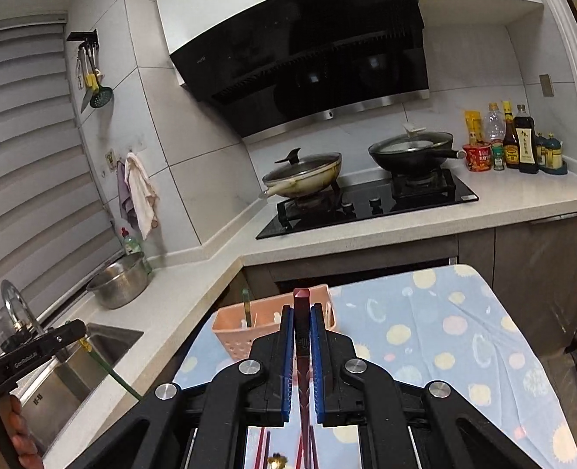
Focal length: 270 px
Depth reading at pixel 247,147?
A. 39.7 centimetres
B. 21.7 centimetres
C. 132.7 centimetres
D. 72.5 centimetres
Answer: C
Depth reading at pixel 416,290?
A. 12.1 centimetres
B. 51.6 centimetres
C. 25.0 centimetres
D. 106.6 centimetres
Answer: B
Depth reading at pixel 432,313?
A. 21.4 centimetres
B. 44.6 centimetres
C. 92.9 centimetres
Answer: B
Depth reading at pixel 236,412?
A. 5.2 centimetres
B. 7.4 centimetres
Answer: A
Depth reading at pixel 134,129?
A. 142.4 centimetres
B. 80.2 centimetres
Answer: B
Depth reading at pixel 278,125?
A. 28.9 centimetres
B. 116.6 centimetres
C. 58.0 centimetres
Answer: B
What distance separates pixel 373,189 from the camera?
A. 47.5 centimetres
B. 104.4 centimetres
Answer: B
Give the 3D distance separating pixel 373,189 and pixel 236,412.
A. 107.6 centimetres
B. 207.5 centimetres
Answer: A
